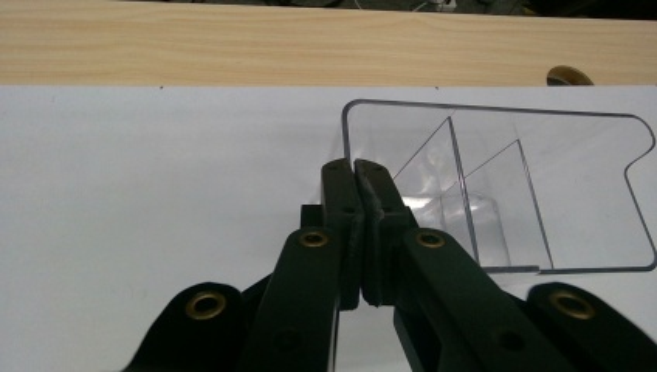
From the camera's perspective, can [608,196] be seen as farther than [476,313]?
Yes

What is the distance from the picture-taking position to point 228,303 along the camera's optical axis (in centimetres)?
6.0

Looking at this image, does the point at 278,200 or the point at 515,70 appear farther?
the point at 515,70

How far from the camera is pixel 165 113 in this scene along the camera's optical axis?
0.735ft

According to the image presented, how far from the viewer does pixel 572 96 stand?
0.899 ft

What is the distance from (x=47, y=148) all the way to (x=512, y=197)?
30.4 cm

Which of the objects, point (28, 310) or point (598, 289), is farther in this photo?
point (598, 289)

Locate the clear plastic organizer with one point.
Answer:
(496, 186)

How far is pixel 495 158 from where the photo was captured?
24.2 cm

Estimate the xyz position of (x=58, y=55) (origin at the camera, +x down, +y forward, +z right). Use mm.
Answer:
(-99, 253, -205)

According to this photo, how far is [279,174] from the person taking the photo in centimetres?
22.0

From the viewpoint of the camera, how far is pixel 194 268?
0.192 meters

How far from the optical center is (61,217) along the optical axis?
192 mm

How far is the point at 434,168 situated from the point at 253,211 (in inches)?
5.02

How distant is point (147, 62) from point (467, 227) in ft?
0.874

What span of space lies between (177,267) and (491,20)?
1.158 feet

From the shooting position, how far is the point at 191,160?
21.5cm

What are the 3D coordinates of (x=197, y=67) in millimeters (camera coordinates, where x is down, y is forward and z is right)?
(-94, 266, -103)
